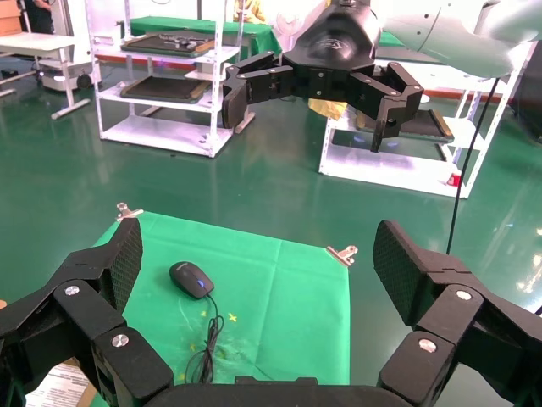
Q1. Is the point at (332,365) farther from the camera than the point at (517,344), or is it the other way around?
A1. point at (332,365)

Q2. Find the depth of the mouse located at (192,278). Answer in metres. Just the number.
A2. 0.710

Q3. Not the pixel distance, the real one: how far is the point at (332,365) from the mouse located at (192,278), in metres? Just the number.
A3. 0.297

Q4. Give me the range from the camera to the point at (238,280). Answer in metres. Just the number.
A4. 0.766

Q5. What's the spatial distance between the point at (52,312) and the point at (217,376), in metres? Just the number.
A5. 0.538

Q6. Is the point at (52,312) nearer to the camera than the point at (222,355), or the other way round?
A6. point at (52,312)

Q7. Compare the point at (217,376) with the point at (434,324): which one is closer to the camera?
A7. point at (434,324)

